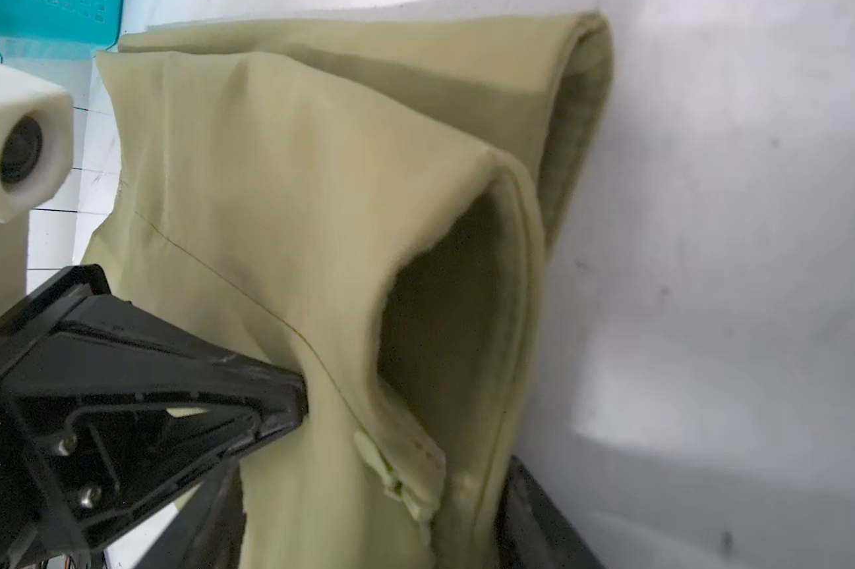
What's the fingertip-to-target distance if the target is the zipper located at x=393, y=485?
0.5 cm
